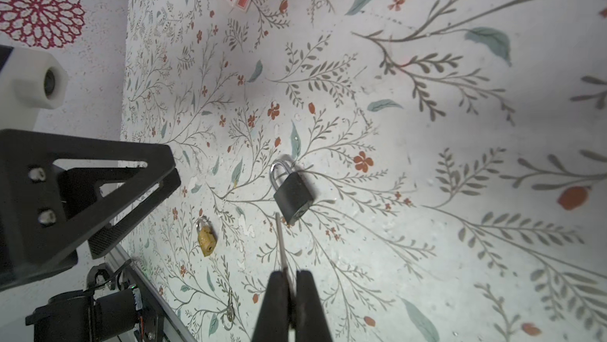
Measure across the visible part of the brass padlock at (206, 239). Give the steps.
Actual span ~ 5.0 cm
Edges: (199, 217), (211, 253)
Span in the image = sqrt((211 - 199)**2 + (253 - 217)**2) = 38 px
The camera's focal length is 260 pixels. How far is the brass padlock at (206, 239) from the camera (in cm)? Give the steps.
Depth = focal length * actual span / span in the image = 260 * 5.0 / 38 = 34.2 cm
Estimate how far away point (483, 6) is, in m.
0.140
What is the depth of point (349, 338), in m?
0.186
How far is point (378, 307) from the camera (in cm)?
17.2
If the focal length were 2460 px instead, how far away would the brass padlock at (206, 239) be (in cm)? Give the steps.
Depth = focal length * actual span / span in the image = 2460 * 5.0 / 38 = 323.7 cm
